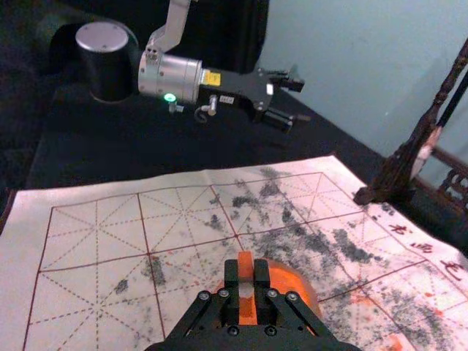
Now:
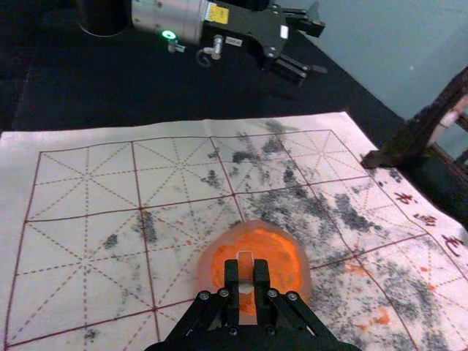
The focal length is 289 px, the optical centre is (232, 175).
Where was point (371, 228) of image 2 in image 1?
[372, 259]
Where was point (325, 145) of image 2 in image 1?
[318, 186]
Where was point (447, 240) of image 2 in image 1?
[446, 265]
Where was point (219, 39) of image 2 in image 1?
[213, 98]
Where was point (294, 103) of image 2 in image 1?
[285, 151]
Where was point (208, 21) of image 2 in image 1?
[203, 84]
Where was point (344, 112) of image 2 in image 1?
[332, 156]
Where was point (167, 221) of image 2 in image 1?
[175, 264]
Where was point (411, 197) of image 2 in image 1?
[405, 228]
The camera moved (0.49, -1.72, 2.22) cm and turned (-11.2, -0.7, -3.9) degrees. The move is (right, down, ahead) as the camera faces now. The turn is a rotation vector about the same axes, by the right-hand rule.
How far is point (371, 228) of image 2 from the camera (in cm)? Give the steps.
In image 1: (372, 259)
Lens distortion: small
Corrected for the turn = (372, 259) rotated by (11.2, 0.7, 3.9) degrees = (367, 210)
Shift in y = 210 - 228 = -18 px
Pixels from centre = 210 - 175 = 35 px
Depth = (focal length * move down - pixels from centre * move ahead) / shift = (289 * (-1.72) - 35 * 2.22) / (-18) = (-497.08 - 77.7) / (-18) = -574.78 / (-18) = 31.9 cm
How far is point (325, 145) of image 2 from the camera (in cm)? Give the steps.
In image 1: (318, 186)
Lens distortion: small
Corrected for the turn = (318, 186) rotated by (11.2, 0.7, 3.9) degrees = (324, 135)
Shift in y = 135 - 145 = -10 px
Pixels from centre = 135 - 175 = -40 px
Depth = (focal length * move down - pixels from centre * move ahead) / shift = (289 * (-1.72) - (-40) * 2.22) / (-10) = (-497.08 - (-88.8)) / (-10) = -408.28 / (-10) = 40.8 cm
